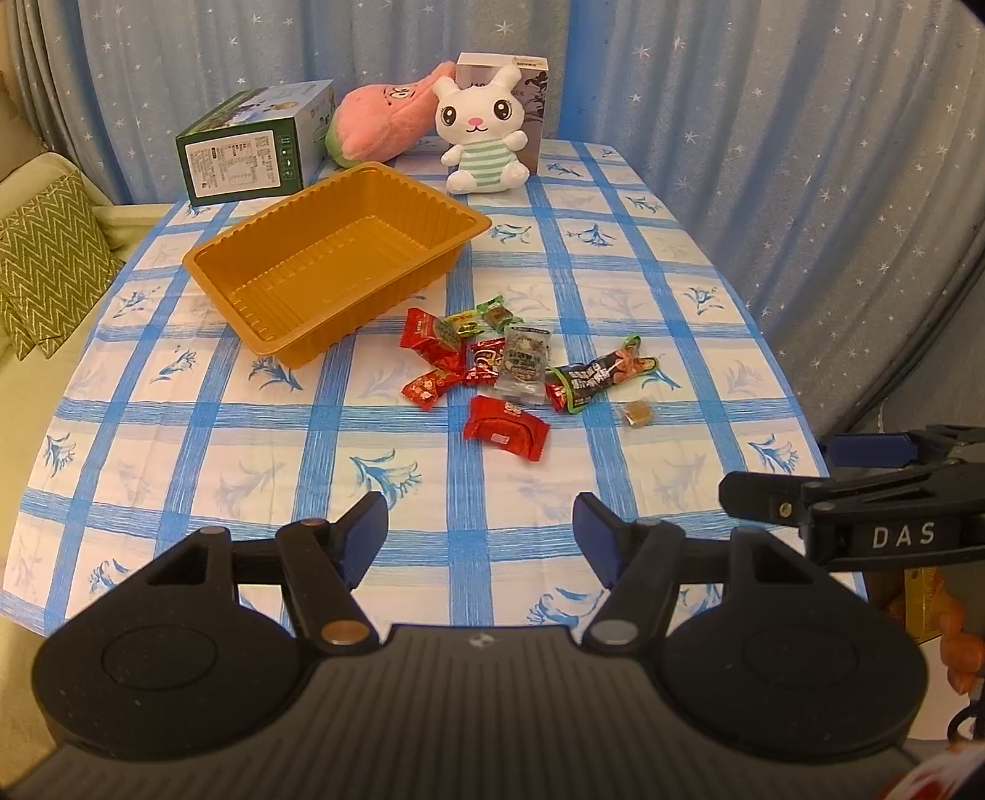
Would the orange ribbed plastic tray at (313, 268) be right of centre in a horizontally flipped copy of this image?
A) no B) yes
=> B)
Which word should not go in the gap of 'in real life, the orange ribbed plastic tray at (313, 268) is ___ than the red foil packet at (500, 423)', bigger or smaller?
A) bigger B) smaller
=> B)
Which of the pink plush toy or the red foil packet at (500, 423) could a straight wire from the camera reach only using the longer length?
A) the pink plush toy B) the red foil packet
=> A)
If both sat the same distance from one lamp, which of the orange ribbed plastic tray at (313, 268) or the red foil packet at (500, 423) would cast the larger shadow?
A) the red foil packet B) the orange ribbed plastic tray
=> B)
